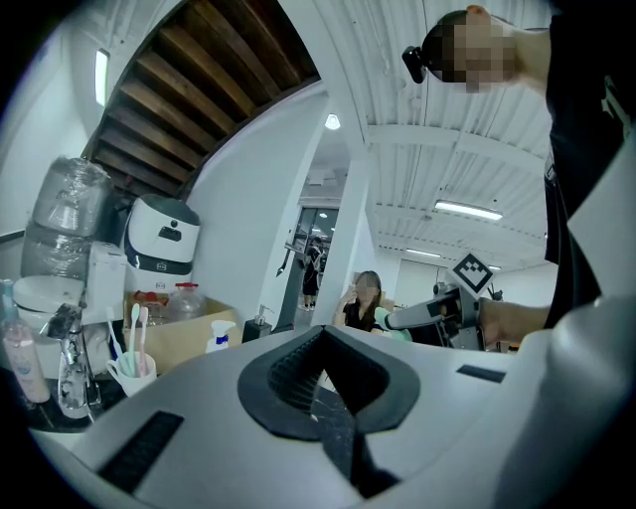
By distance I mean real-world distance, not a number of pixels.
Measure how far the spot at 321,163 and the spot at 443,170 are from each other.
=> 397.4 centimetres.
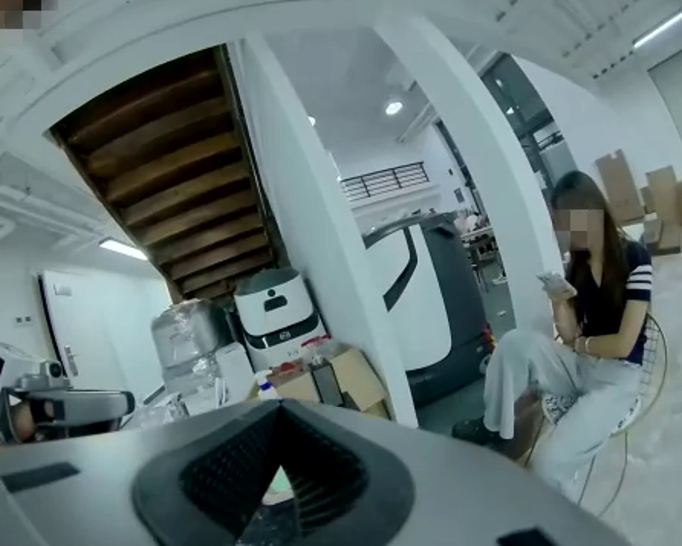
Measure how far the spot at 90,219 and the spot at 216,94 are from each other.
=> 179.7 centimetres.
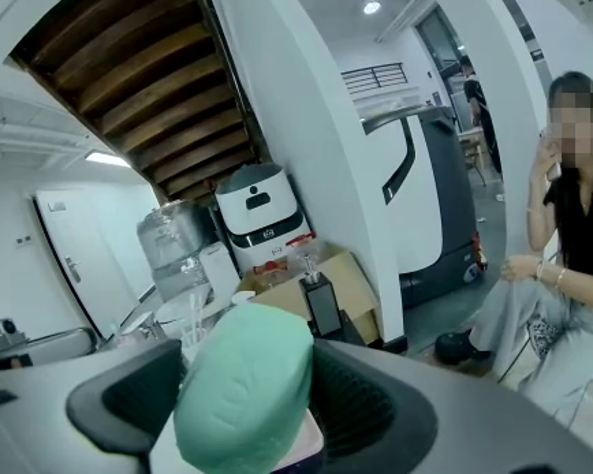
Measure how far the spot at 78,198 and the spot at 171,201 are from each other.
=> 144.3 centimetres.
